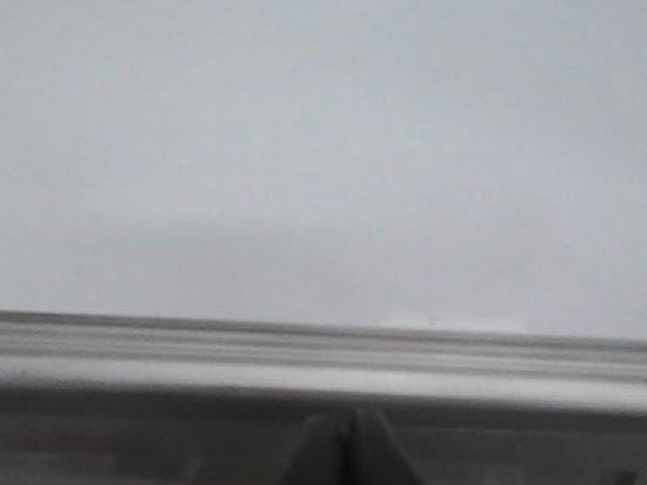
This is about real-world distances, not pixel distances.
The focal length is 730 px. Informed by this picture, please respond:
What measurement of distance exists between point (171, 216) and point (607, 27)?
13.1cm

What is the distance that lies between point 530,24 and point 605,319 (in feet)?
0.275

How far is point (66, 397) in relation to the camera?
195mm

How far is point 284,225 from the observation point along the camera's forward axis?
198 millimetres

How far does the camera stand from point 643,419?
0.608ft

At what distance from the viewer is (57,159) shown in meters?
0.201

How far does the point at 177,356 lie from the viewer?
19.3 cm

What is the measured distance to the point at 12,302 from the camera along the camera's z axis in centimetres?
19.7

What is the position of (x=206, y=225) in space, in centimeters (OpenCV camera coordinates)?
(-3.1, -0.4, 19.8)

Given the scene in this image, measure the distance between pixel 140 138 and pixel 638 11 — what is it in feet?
0.467

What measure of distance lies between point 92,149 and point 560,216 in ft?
0.419

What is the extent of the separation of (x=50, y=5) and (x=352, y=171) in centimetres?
9.3

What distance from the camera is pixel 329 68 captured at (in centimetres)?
20.4

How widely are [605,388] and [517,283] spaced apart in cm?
3.5

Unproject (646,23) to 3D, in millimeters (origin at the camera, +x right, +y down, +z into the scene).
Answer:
(90, -61, 206)

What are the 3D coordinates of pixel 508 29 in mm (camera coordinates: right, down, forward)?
(51, -59, 206)

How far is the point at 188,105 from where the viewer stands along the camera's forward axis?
20.3 cm

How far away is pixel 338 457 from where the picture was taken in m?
0.096
